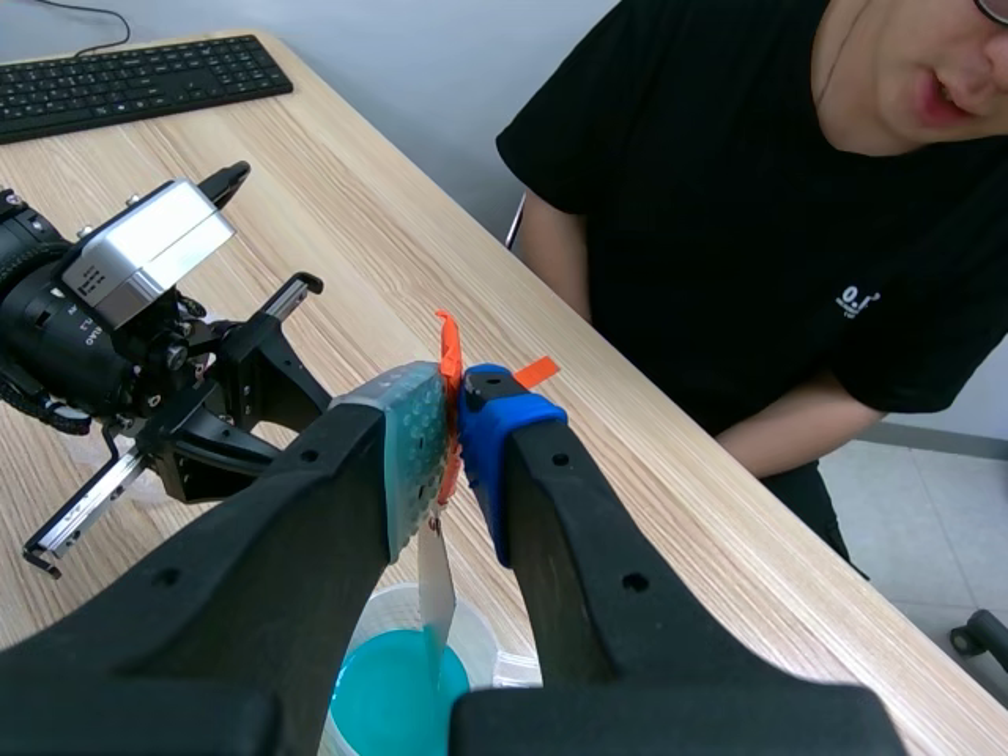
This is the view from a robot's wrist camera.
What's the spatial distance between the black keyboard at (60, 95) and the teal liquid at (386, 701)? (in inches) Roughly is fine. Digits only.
27
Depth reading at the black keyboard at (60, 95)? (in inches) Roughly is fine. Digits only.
25
